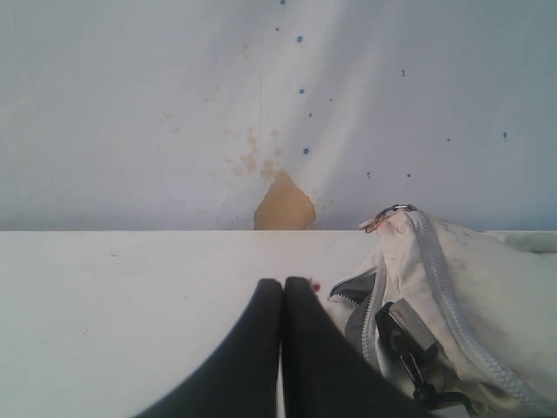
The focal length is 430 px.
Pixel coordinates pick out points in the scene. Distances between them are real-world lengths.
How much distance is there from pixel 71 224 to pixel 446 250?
71.5 cm

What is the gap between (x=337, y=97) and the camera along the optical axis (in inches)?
28.72

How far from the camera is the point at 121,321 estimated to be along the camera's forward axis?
1.703 ft

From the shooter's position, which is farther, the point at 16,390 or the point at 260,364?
the point at 16,390

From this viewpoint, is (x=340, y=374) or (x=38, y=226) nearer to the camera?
(x=340, y=374)

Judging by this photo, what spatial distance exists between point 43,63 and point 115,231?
314 millimetres

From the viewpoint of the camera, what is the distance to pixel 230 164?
77.8 cm

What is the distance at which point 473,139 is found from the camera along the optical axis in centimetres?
75.6

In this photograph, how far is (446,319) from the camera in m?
0.30

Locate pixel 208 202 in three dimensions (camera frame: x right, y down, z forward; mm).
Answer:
(-129, 24, 808)

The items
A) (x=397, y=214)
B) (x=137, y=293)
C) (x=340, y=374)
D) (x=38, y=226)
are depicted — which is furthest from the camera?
(x=38, y=226)

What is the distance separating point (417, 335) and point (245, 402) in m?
0.27

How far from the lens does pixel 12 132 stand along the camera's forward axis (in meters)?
0.76

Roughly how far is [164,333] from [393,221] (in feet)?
0.95

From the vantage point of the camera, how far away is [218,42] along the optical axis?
698mm

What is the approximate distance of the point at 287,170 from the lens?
783 mm

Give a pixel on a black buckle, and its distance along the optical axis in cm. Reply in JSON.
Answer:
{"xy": [405, 334], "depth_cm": 31.2}

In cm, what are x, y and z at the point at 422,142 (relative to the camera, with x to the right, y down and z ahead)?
(25.7, -8.4, 76.0)
